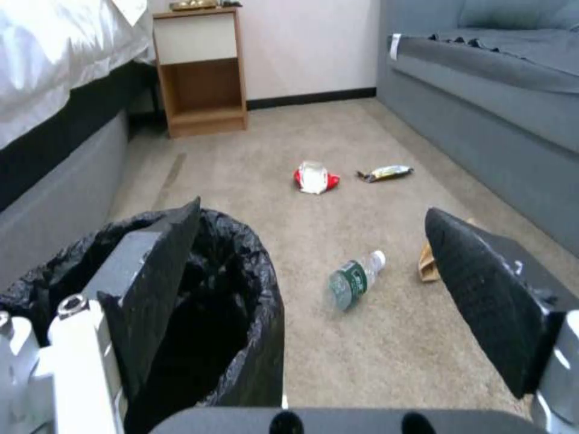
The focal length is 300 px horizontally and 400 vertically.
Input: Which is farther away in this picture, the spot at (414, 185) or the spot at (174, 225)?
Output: The spot at (414, 185)
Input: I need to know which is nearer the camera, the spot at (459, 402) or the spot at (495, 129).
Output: The spot at (459, 402)
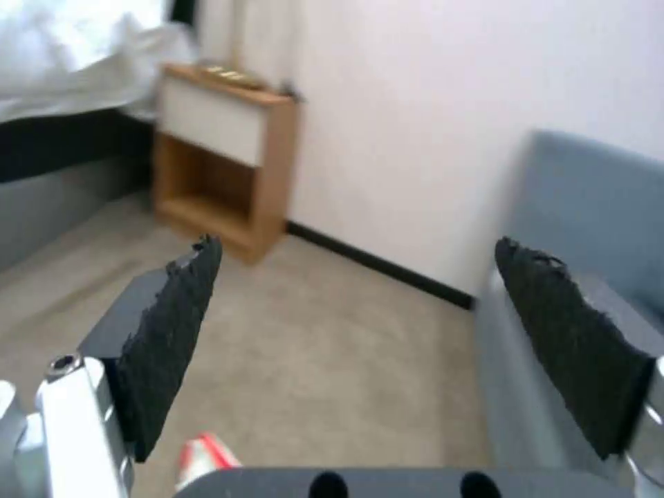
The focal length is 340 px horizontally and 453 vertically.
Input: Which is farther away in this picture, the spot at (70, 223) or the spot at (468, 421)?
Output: The spot at (70, 223)
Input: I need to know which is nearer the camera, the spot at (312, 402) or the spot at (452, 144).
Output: The spot at (312, 402)
